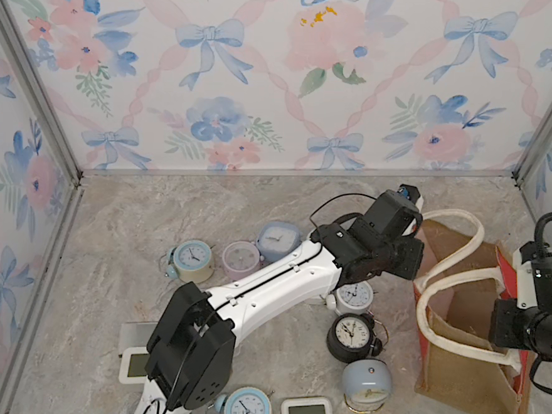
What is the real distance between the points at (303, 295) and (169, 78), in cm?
68.1
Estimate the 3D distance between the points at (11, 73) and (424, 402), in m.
1.07
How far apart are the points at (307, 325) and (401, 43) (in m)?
0.63
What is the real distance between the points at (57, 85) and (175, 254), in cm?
47.5
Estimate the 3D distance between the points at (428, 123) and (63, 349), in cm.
96.9
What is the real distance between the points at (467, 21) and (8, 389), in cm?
117.0
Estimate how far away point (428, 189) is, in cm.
121.0
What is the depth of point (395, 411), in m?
0.86
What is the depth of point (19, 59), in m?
0.97
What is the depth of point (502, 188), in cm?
121.0
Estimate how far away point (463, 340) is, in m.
0.70
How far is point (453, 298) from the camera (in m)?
0.98
